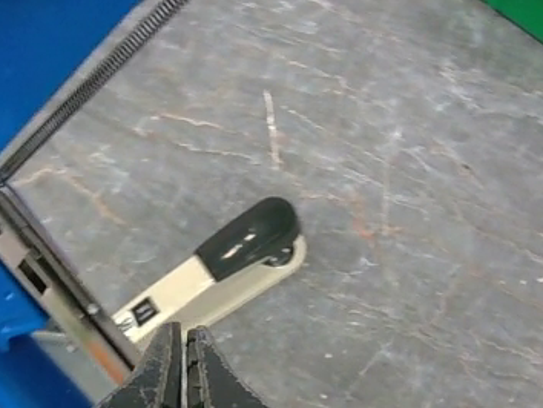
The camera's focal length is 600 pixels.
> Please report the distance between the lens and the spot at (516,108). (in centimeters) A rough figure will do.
47
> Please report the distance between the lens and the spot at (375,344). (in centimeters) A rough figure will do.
39
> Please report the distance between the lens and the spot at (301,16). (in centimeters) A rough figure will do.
50
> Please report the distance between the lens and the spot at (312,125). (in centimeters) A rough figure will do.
46
